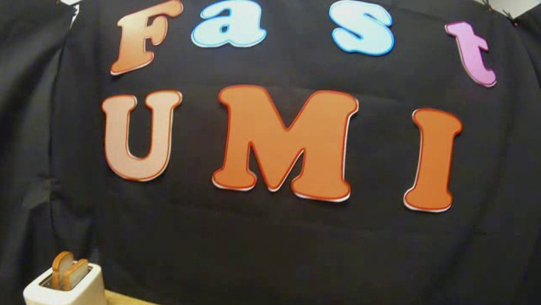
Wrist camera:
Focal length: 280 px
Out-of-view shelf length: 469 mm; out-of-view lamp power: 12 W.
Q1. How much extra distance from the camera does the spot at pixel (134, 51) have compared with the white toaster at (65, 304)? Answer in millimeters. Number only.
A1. 517

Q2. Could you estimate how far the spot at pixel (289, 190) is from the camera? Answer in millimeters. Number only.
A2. 741

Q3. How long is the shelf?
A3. 469 mm

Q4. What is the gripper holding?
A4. No gripper is visible, and nothing appears to be held.

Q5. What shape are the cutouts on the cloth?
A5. Letters of the alphabet

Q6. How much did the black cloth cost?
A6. I can't tell the cloth's price from the photo.

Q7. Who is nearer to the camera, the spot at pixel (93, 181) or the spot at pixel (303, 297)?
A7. spot at pixel (303, 297)

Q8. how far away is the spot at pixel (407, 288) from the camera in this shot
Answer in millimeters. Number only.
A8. 674

